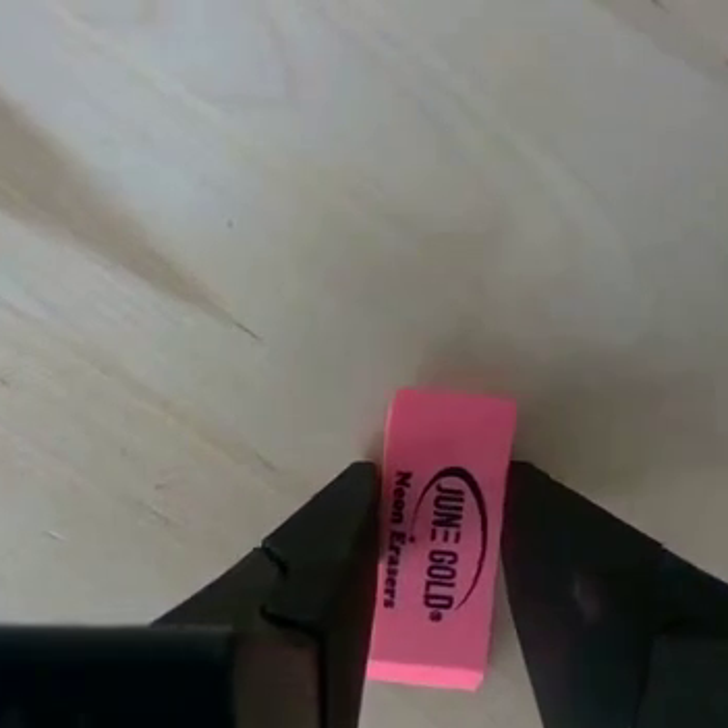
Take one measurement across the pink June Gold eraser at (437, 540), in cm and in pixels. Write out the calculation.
Actual size: about 4.3 cm
Edges: (424, 684), (452, 395)
Size in the image = sqrt((452 - 424)^2 + (684 - 395)^2) = 290 px
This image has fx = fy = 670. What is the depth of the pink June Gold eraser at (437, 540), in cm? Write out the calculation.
Depth = focal length * actual size / size in the image = 670 * 4.3 / 290 = 9.9 cm
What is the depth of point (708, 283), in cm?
10.7
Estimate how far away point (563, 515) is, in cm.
8.3
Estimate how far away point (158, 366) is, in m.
0.11
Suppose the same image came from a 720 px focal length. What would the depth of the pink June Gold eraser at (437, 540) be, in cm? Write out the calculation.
Depth = focal length * actual size / size in the image = 720 * 4.3 / 290 = 10.7 cm
